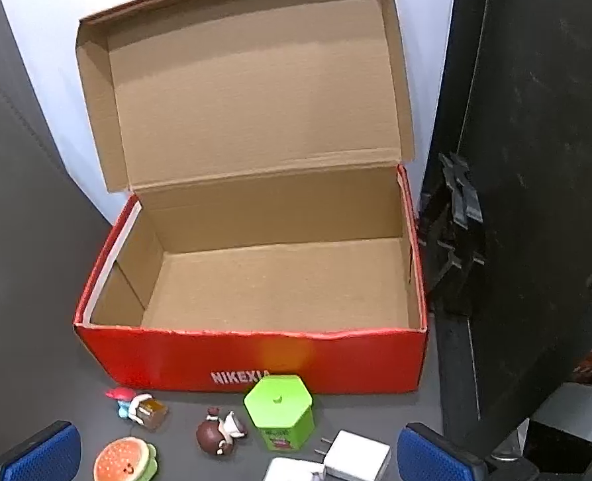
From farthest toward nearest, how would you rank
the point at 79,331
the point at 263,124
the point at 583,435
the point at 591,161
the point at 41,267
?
the point at 263,124 > the point at 41,267 > the point at 79,331 > the point at 583,435 > the point at 591,161

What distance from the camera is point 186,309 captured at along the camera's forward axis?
0.556 meters

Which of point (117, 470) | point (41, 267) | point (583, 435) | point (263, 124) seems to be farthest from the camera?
point (263, 124)

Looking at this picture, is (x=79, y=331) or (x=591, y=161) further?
(x=79, y=331)

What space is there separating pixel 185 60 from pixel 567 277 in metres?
0.431

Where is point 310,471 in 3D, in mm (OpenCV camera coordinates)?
(14, 174, 347)

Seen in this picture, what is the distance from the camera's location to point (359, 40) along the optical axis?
1.581ft

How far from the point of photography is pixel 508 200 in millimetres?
415

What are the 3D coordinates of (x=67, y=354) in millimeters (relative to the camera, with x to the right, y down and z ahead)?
(-237, 115, 465)

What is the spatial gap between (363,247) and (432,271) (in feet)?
0.309

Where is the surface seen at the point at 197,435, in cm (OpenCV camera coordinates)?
(-8.8, 17.6, 41.6)

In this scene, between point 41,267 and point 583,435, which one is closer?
point 583,435

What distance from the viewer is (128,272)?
0.534 meters

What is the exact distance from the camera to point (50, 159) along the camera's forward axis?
513mm

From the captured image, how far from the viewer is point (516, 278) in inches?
15.04

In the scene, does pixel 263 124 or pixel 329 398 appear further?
pixel 263 124

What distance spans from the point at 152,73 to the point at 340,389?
0.394 m

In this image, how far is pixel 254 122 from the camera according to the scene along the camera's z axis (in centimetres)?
52.1

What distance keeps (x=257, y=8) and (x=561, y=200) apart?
35.4 centimetres

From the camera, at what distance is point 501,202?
0.432 m

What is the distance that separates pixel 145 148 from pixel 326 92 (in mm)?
216

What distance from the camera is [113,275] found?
0.501 meters

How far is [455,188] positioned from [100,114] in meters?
0.388
